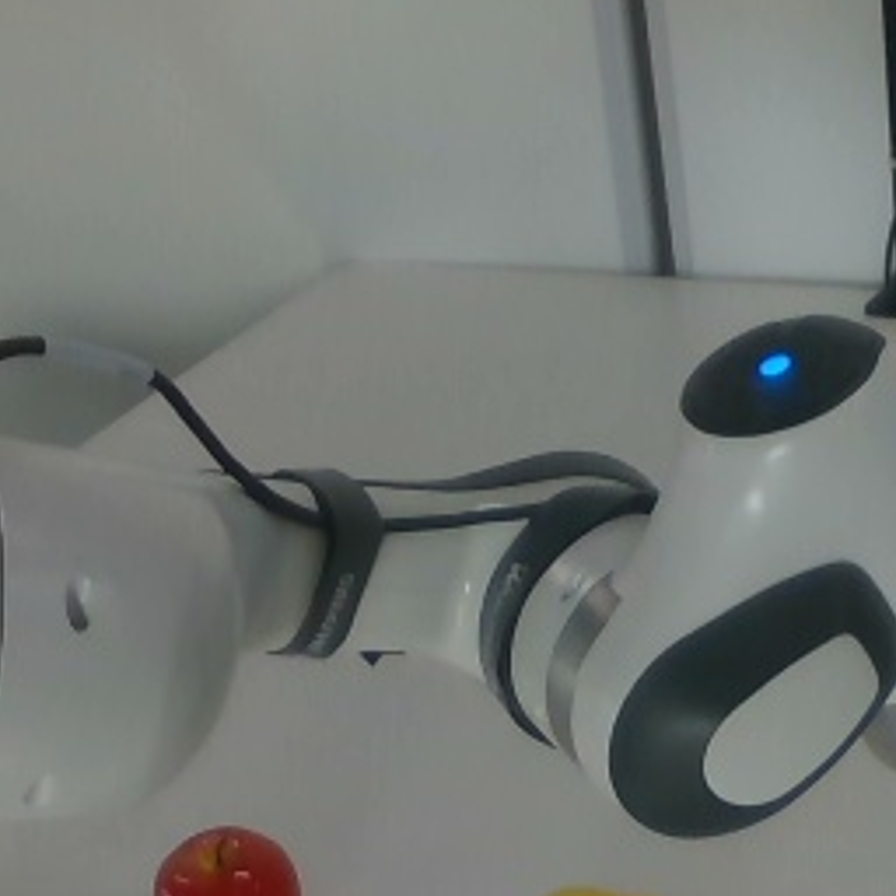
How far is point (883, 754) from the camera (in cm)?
80.5
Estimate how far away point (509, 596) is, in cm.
75.5
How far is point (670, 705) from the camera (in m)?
0.69
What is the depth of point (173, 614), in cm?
58.4
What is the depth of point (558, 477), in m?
0.79
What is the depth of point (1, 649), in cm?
56.4
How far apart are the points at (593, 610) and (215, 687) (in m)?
0.16
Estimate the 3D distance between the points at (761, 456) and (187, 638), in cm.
20.2
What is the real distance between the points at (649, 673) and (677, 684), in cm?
1.0
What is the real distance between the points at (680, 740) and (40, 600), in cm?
22.3
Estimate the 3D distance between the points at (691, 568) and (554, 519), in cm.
8.3
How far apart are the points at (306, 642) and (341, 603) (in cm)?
1.8
